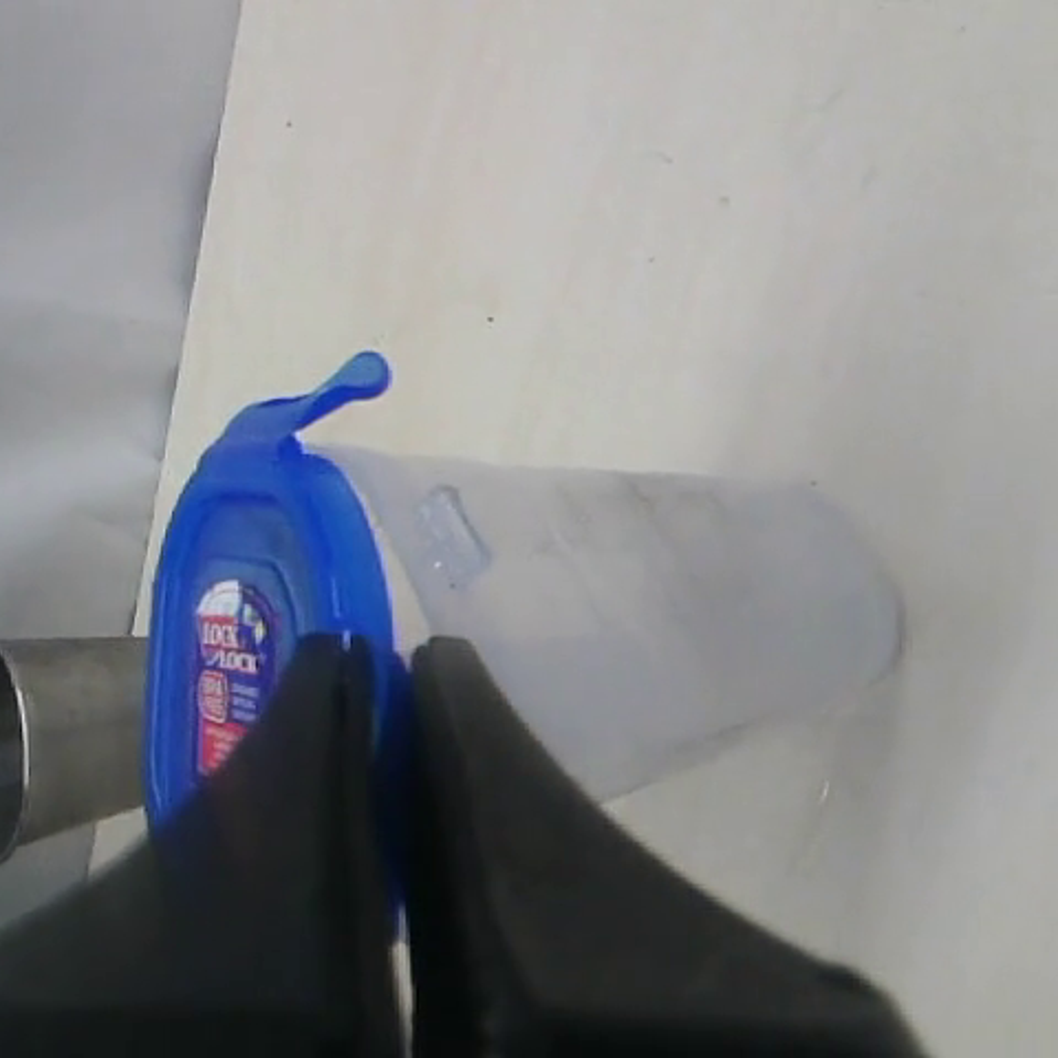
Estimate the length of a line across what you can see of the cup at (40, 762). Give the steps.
Physical size ≈ 7.5 cm
Opposite edges: (39, 841), (43, 639)
Size in pixels = √((43 - 39)² + (841 - 639)²) = 202 px
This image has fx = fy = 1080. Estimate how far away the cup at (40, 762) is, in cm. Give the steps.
Depth = focal length · physical size / size in pixels = 1080 · 7.5 / 202 = 40.1 cm
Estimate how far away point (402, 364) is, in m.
0.426
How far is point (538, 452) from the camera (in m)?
0.370
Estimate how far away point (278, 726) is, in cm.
9.5
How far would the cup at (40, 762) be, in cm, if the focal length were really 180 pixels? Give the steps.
Depth = focal length · physical size / size in pixels = 180 · 7.5 / 202 = 6.7 cm
